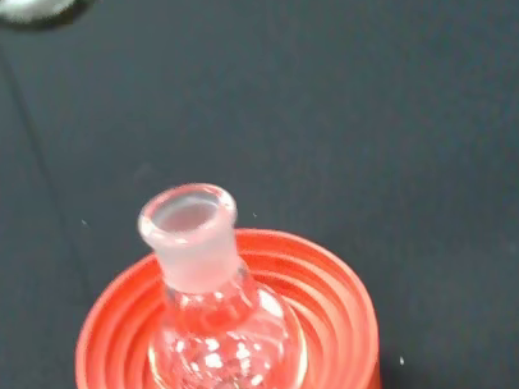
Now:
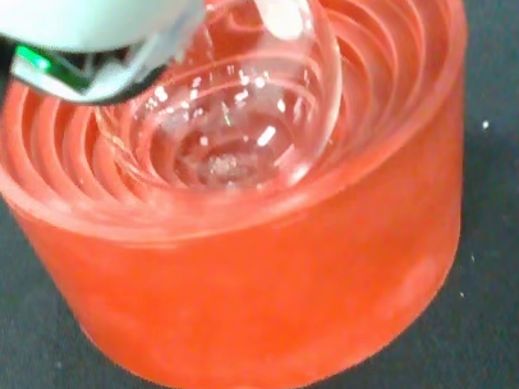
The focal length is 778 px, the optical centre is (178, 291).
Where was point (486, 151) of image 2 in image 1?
[401, 379]
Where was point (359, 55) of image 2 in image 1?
[316, 331]
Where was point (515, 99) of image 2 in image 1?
[423, 339]
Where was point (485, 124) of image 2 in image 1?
[401, 361]
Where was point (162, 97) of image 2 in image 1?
[193, 361]
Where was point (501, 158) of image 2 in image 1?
[411, 385]
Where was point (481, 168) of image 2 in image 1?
out of view
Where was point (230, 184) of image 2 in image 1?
out of view
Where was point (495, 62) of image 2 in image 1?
[412, 308]
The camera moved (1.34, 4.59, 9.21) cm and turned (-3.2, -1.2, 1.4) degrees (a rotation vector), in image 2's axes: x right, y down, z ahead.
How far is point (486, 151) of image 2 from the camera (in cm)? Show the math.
Same point in image 1: (401, 379)
Lens distortion: small
Corrected for the turn = (401, 379) rotated by (3.2, 1.2, -1.4) degrees = (419, 330)
Shift in y = 330 - 151 = 179 px
Pixels from centre = 330 - 291 = 39 px
Depth = (focal length * move down - pixels from centre * move ahead) / shift = (778 * 4.59 - 39 * 9.21) / 179 = (3571.02 - 359.19) / 179 = 3211.83 / 179 = 17.9 cm
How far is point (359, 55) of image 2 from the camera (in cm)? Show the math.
Same point in image 1: (316, 331)
Lens distortion: small
Corrected for the turn = (316, 331) rotated by (3.2, 1.2, -1.4) degrees = (333, 284)
Shift in y = 284 - 55 = 229 px
Pixels from centre = 284 - 291 = -7 px
Depth = (focal length * move down - pixels from centre * move ahead) / shift = (778 * 4.59 - (-7) * 9.21) / 229 = (3571.02 - (-64.47)) / 229 = 3635.49 / 229 = 15.9 cm
